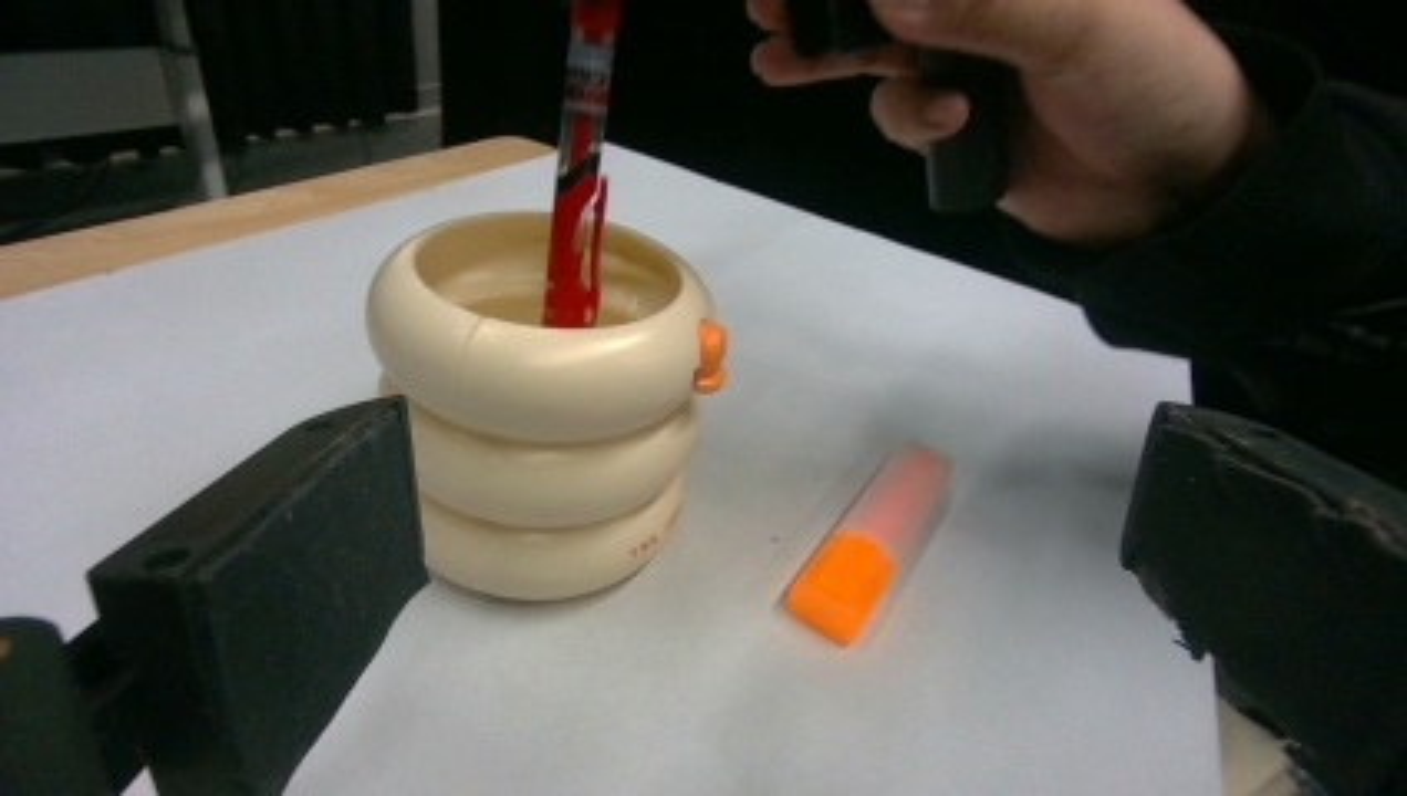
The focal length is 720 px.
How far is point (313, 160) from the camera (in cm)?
211.7
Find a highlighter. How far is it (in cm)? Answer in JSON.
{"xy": [877, 538], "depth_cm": 26.3}
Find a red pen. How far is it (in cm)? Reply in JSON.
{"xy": [579, 207], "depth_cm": 20.0}
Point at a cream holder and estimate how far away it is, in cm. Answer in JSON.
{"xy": [555, 419], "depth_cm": 18.7}
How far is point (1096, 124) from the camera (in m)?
0.210
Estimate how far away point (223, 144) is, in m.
2.065
